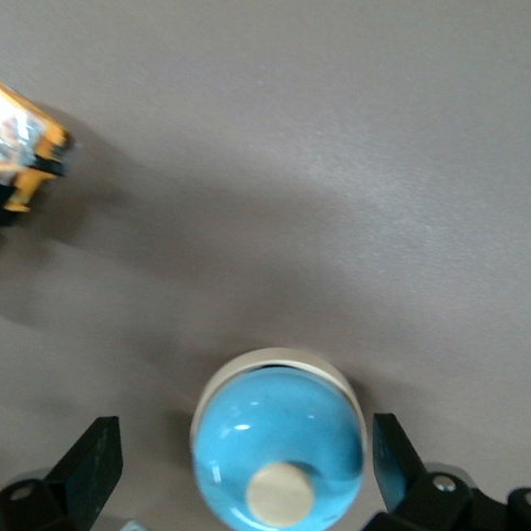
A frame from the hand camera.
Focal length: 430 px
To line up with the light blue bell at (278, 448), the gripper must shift right.
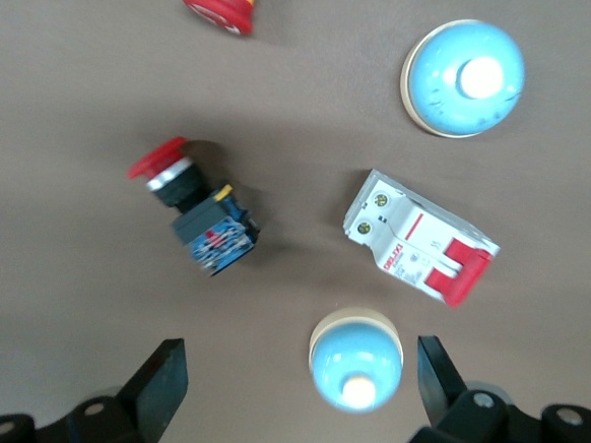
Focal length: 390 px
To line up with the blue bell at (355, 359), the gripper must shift right.
